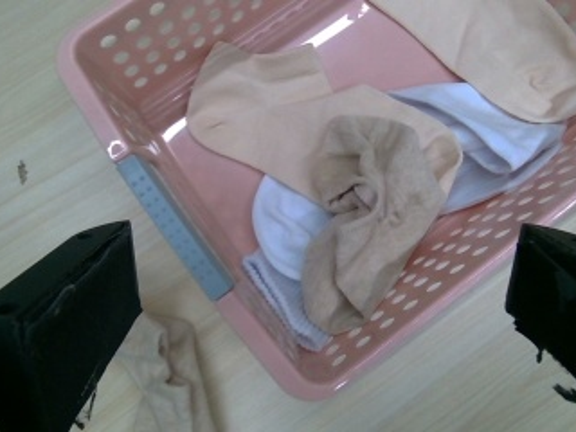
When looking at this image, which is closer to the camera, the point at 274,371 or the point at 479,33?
the point at 274,371

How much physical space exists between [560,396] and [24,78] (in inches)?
16.82

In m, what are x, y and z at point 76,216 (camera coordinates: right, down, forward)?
(-0.142, 0.001, 0.260)

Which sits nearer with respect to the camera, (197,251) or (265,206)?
(197,251)

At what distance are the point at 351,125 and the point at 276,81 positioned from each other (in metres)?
0.06

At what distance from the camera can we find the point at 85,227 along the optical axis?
265 mm

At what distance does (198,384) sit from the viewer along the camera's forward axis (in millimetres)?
256

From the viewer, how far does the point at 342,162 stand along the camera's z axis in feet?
0.79

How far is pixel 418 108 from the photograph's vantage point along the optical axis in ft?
0.83

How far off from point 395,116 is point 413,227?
0.07 meters

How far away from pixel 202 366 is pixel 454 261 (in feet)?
0.56

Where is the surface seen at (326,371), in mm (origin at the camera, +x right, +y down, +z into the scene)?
(19, 75, 188)

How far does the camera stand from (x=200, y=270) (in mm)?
179

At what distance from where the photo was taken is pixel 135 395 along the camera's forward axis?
255mm

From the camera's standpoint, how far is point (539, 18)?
27.0 centimetres

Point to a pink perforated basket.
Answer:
(128, 99)

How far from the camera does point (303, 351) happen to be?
210 millimetres

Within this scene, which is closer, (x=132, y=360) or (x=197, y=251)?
(x=197, y=251)
